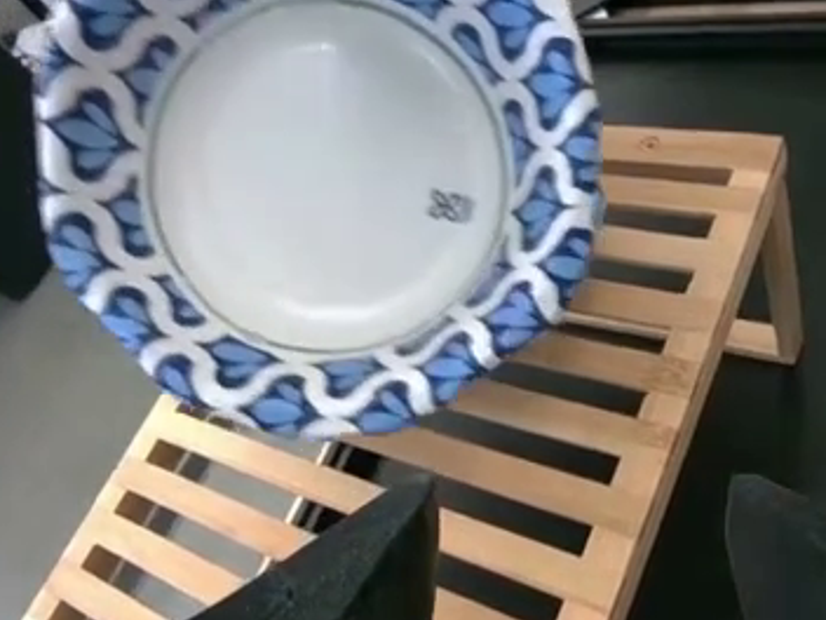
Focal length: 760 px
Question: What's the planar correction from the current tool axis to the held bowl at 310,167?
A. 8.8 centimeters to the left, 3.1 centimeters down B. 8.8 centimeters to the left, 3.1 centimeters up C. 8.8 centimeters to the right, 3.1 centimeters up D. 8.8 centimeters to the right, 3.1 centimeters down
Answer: B

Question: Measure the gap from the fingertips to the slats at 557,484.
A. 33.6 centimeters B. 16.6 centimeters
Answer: B

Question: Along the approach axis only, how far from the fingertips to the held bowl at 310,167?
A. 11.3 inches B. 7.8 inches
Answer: B

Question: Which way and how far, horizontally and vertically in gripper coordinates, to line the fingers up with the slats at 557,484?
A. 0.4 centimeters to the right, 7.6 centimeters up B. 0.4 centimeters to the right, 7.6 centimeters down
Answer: B

